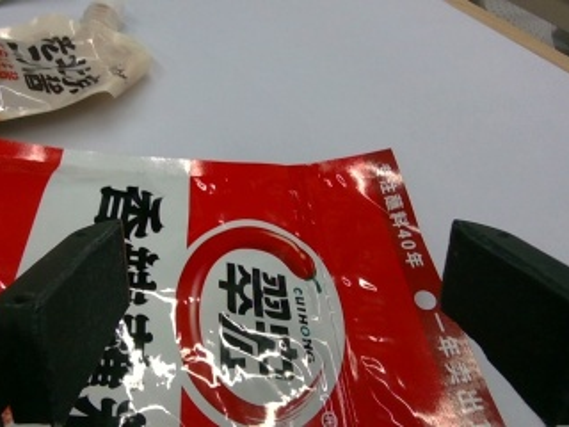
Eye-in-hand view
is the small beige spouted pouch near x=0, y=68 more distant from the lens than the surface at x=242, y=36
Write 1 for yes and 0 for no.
0

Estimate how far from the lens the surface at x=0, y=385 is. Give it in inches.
Its depth is about 2.2 in.

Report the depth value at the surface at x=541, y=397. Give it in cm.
About 7.4 cm from the camera.

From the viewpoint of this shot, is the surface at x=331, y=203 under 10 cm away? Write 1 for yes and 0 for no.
0

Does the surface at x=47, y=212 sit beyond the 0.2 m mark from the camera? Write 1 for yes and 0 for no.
0

